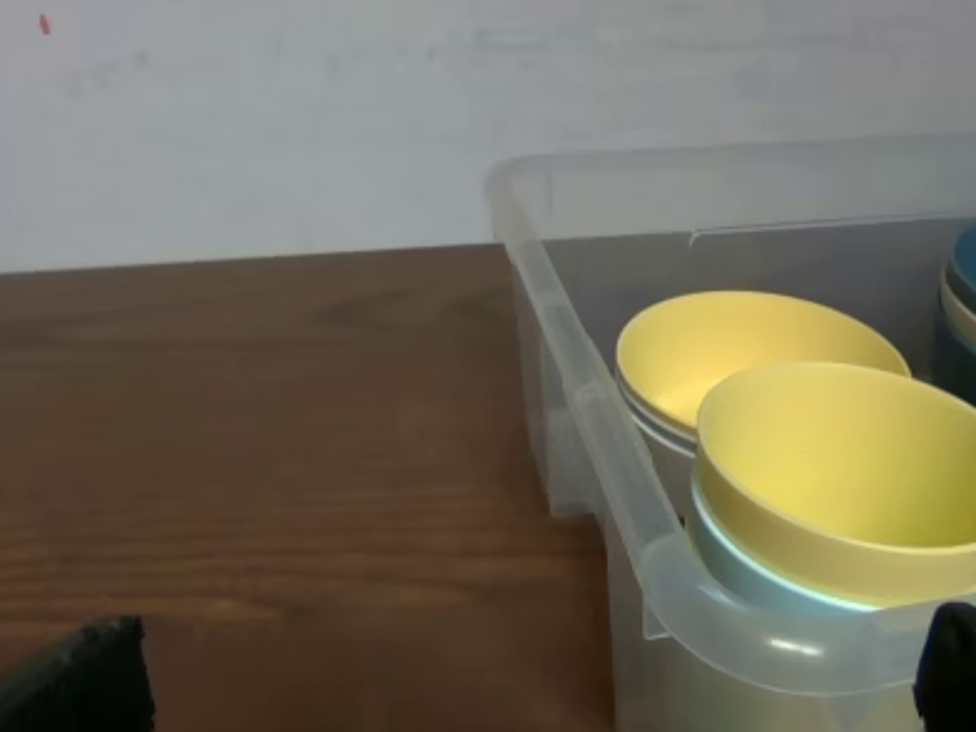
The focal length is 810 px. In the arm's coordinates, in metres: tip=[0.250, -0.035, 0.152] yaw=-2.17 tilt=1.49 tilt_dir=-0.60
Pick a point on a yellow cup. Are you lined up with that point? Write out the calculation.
Yellow cup: at (870, 486)
Where the gripper would land if lowered straight down: below the picture
Gap right in the picture ≈ 0.096 m
Gap up in the picture ≈ 0.107 m
Picture right, in the arm's axes = (cos(yaw), sin(yaw)) = (cos(-2.17), sin(-2.17)) = (-0.564, -0.826)
Picture up, in the arm's axes = (-sin(yaw), cos(yaw)) = (0.826, -0.564)
Move = gap right · picture right + gap up · picture up = 0.096 · (-0.564, -0.826) + 0.107 · (0.826, -0.564) = (0.034, -0.140) m
New position = tip + move = (0.250, -0.035) + (0.034, -0.140) = (0.284, -0.175) m
Distance to move = √(0.034² + (-0.140)²) = 0.144 m
Lined up (within 0.02 m)? 0.144 ≥ 0.02, so no
